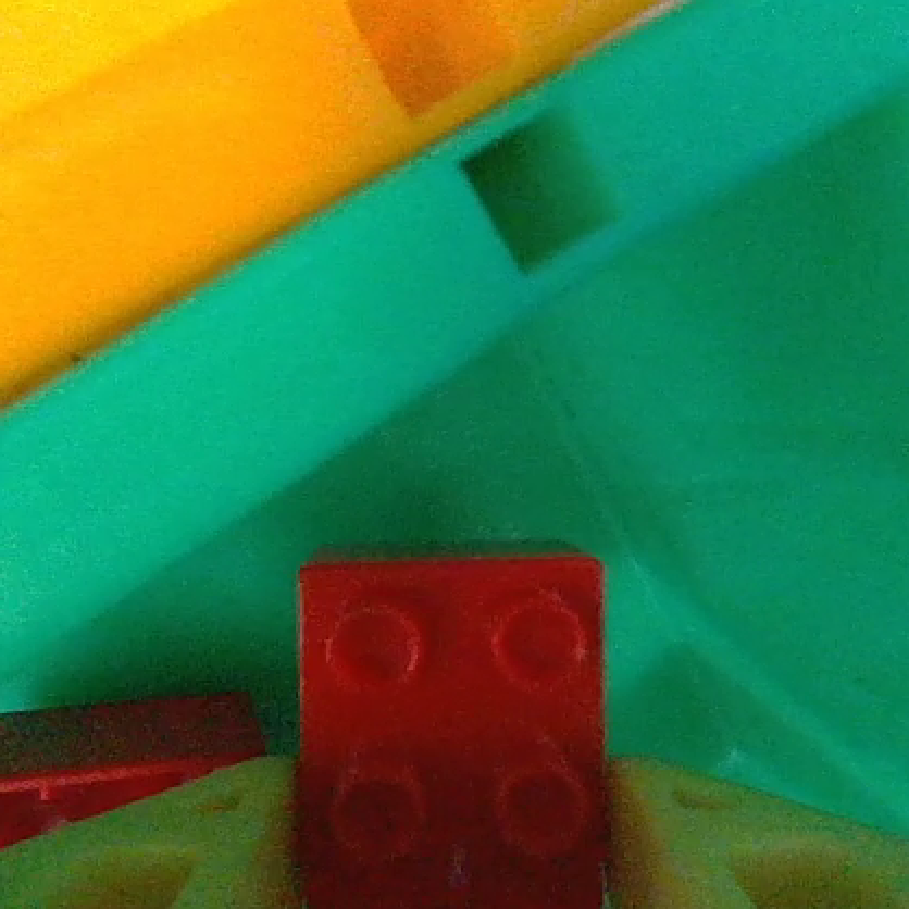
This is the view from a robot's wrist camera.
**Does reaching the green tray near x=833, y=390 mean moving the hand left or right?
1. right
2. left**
1

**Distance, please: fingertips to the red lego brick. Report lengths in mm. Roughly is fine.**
11 mm.

